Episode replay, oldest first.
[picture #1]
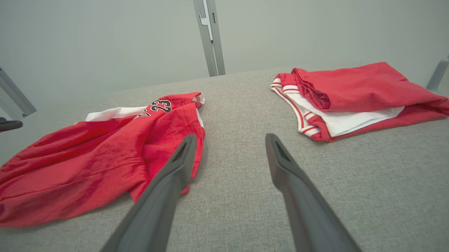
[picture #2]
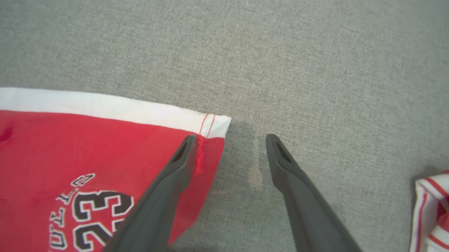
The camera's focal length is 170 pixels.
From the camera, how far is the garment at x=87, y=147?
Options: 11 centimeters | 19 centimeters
11 centimeters
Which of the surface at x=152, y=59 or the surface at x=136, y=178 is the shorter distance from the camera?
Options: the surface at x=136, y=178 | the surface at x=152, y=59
the surface at x=136, y=178
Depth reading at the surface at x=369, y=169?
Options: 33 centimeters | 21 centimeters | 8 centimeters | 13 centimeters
13 centimeters
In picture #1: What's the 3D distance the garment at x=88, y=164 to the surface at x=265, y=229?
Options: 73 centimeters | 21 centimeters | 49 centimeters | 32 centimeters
21 centimeters
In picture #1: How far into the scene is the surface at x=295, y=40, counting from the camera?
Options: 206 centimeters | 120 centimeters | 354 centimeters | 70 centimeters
70 centimeters
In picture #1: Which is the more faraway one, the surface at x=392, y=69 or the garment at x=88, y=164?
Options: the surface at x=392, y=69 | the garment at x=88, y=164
the surface at x=392, y=69
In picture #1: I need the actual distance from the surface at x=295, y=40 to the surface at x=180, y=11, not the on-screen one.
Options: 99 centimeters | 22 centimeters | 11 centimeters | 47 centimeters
47 centimeters
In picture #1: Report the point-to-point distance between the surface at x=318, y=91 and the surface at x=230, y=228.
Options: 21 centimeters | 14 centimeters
21 centimeters
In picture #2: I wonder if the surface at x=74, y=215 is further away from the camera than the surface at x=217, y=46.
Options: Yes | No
No
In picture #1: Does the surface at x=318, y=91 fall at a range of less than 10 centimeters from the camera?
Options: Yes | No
No
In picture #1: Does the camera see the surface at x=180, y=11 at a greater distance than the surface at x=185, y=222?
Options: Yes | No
Yes
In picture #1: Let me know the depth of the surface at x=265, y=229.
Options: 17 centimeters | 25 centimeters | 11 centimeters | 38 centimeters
17 centimeters
